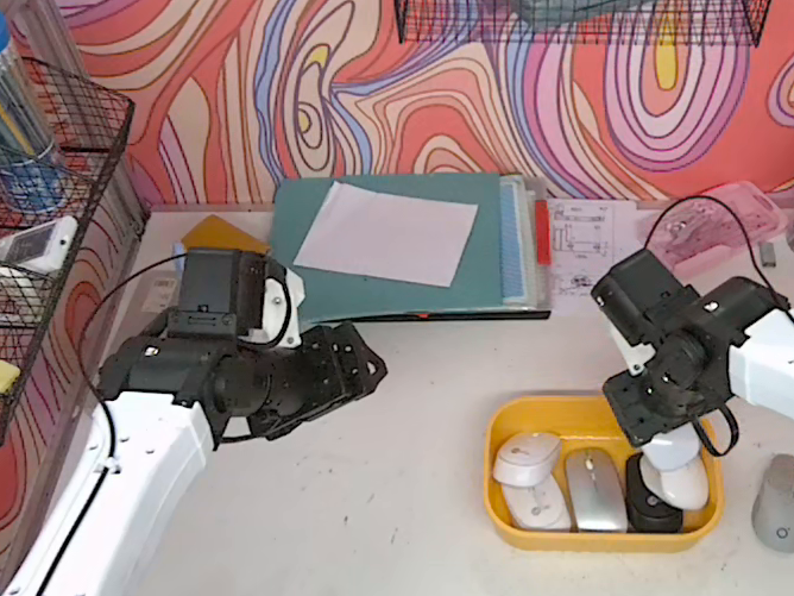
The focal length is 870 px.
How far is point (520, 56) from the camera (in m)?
1.10
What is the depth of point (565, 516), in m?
0.91
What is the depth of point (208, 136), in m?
1.17
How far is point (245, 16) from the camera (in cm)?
103.8
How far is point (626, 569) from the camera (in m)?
0.90
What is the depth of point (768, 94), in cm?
114.1
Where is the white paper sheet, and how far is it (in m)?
(367, 232), 1.166 m
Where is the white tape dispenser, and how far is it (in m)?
(1, 277), 0.718 m
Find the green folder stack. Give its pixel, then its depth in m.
(503, 268), 1.124 m
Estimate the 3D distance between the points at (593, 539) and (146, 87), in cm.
78.3
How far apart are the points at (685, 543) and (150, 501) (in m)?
0.58
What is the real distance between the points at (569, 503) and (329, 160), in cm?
58.3
